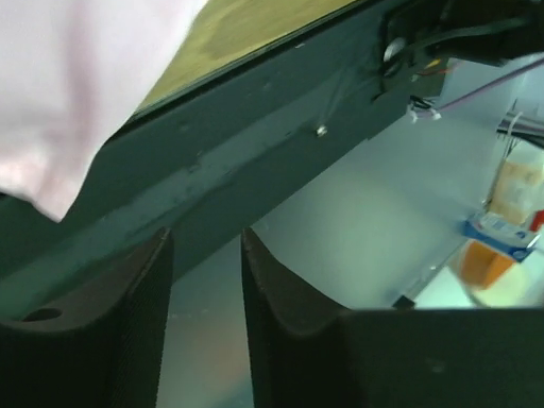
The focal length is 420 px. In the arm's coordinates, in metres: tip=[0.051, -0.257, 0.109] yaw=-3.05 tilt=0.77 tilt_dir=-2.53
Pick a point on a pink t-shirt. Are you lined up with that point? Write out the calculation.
Pink t-shirt: at (29, 36)
Where the gripper would land if lowered vertically: (89, 150)
Gap right in the picture ≈ -0.019 m
Gap up in the picture ≈ 0.059 m
Picture right, in the arm's axes = (cos(yaw), sin(yaw)) = (cos(-3.05), sin(-3.05)) = (-0.996, -0.091)
Picture up, in the arm's axes = (-sin(yaw), cos(yaw)) = (0.091, -0.996)
Move = gap right · picture right + gap up · picture up = -0.019 · (-0.996, -0.091) + 0.059 · (0.091, -0.996) = (0.024, -0.057) m
Target = tip + move = (0.051, -0.257) + (0.024, -0.057) = (0.075, -0.314) m
Distance to move = √(0.024² + (-0.057)²) = 0.062 m
Lined up (within 0.02 m)? 0.062 ≥ 0.02, so no
